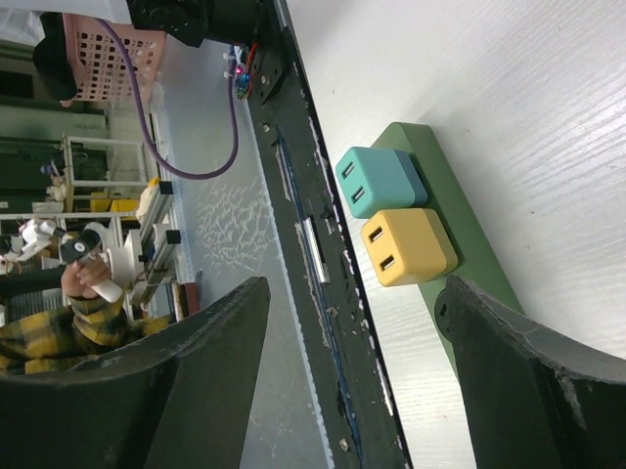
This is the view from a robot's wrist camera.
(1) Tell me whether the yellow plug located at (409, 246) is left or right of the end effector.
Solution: Right.
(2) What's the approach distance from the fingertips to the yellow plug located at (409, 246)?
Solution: Roughly 5.9cm.
